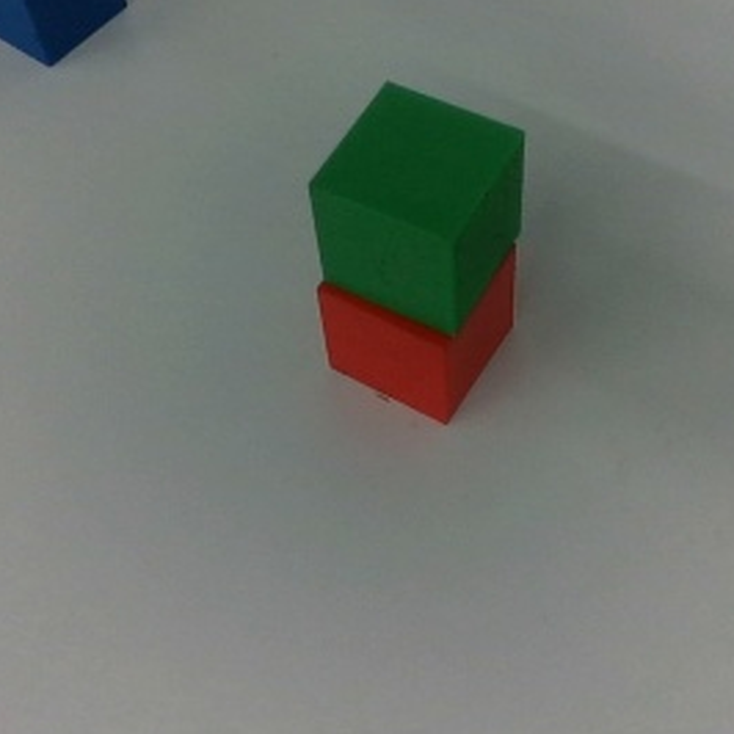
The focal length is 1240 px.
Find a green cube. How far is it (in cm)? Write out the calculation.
Pixel: (415, 191)
Endpoints: (375, 301), (456, 107)
Apparent span = sqrt((456 - 375)^2 + (301 - 107)^2) = 210 px
Real span: about 6.8 cm
Depth = focal length * real span / apparent span = 1240 * 6.8 / 210 = 40.2 cm
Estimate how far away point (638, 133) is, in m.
0.519
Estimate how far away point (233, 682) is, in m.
0.392
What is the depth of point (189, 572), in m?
0.414
